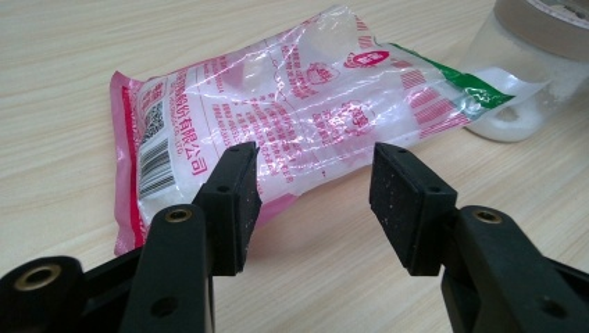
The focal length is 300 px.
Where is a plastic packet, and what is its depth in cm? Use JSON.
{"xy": [317, 93], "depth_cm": 16.2}
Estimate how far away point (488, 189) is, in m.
0.207
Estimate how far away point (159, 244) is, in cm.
6.2
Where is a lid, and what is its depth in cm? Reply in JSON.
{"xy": [549, 22], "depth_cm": 17.5}
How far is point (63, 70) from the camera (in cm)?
23.9
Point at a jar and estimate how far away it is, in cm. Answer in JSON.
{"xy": [527, 56], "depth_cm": 19.2}
